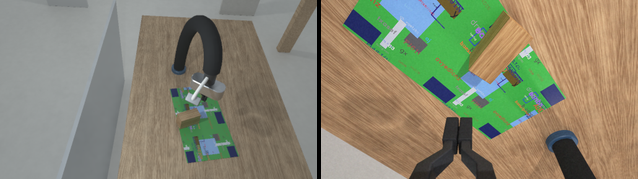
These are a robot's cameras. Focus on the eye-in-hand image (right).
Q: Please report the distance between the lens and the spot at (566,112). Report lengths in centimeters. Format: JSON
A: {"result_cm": 43.9}
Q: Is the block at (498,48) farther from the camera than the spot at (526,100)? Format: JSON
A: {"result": false}
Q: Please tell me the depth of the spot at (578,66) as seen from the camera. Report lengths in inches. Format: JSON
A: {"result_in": 14.2}
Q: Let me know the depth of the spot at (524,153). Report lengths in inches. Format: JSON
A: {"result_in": 21.5}
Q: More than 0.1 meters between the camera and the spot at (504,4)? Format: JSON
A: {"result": true}
